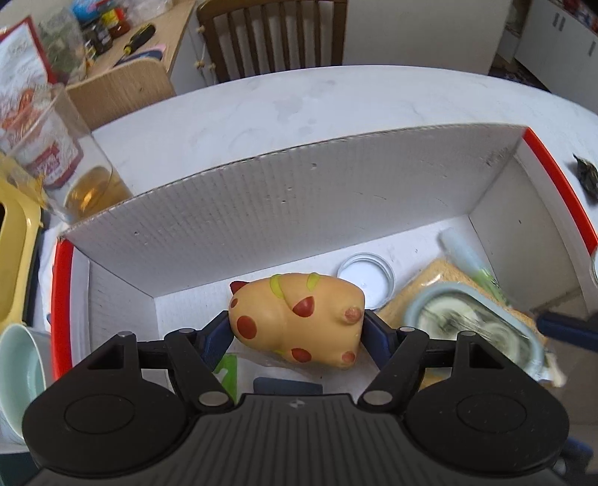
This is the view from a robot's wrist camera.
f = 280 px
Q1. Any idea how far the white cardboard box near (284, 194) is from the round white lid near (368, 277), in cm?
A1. About 9.7 cm.

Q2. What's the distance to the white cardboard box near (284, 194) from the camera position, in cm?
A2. About 13.6 cm.

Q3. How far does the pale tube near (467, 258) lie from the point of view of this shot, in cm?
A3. About 18.5 cm.

